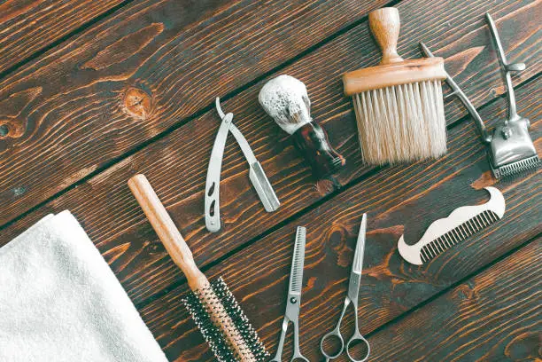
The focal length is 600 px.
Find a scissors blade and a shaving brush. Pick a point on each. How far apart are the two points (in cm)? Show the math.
Scissors blade: at (298, 263), depth: about 69.7 cm
Shaving brush: at (299, 123), depth: about 67.0 cm
Offset across the image: about 15.9 cm
Depth offset = 69.7 - 67.0 = 2.7 cm
Total distance = sqrt(offset across the image^2 + depth offset^2) = sqrt(15.9^2 + 2.7^2) = 16.1 cm
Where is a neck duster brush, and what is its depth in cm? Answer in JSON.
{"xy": [398, 100], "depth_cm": 66.5}
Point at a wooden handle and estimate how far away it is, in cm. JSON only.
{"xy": [166, 231], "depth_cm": 66.9}
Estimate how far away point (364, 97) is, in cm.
67.1
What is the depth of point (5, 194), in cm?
70.0
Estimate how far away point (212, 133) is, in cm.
70.3
